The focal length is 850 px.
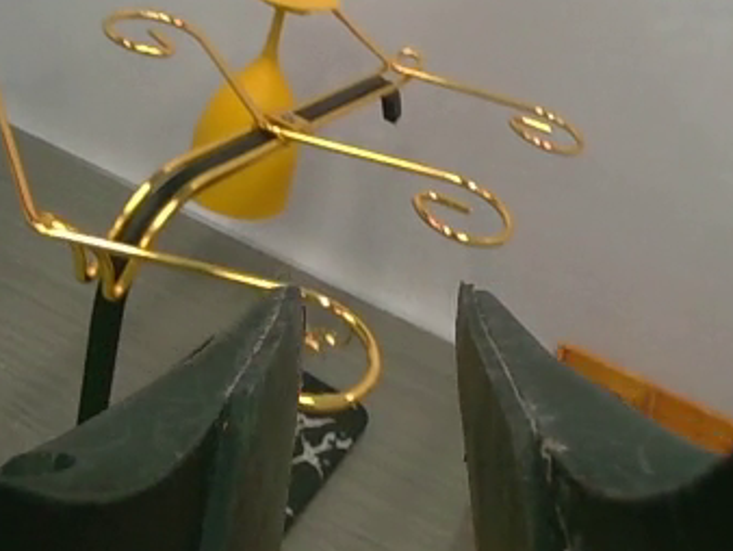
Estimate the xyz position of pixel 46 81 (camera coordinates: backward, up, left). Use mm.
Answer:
(-857, 197, 324)

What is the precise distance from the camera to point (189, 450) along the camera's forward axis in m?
0.079

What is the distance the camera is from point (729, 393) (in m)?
0.731

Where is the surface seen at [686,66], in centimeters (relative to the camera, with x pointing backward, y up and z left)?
(-61.7, 15.6, -23.9)

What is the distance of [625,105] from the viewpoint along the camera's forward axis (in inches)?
25.52

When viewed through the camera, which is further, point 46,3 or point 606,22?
point 46,3

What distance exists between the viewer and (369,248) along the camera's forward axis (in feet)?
2.628

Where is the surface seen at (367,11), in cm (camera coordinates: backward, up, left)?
(-69.2, 21.9, -0.1)

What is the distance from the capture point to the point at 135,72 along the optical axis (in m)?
0.808

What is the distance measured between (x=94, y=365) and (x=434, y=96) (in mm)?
417

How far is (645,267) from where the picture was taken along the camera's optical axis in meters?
0.706

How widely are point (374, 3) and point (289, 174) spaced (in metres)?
0.169

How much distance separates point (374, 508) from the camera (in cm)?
61.1

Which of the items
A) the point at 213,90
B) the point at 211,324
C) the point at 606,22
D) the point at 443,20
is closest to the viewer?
the point at 606,22

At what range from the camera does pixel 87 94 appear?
84.3 centimetres

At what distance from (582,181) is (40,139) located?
1.788 ft

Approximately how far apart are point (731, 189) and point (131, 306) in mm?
489

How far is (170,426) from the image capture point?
8.7 cm

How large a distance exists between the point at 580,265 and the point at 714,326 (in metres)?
0.121

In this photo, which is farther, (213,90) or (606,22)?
(213,90)

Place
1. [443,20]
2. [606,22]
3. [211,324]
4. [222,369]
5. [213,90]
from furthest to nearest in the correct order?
[213,90], [211,324], [443,20], [606,22], [222,369]

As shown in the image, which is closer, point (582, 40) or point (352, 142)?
point (582, 40)

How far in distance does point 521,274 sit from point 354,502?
0.258m
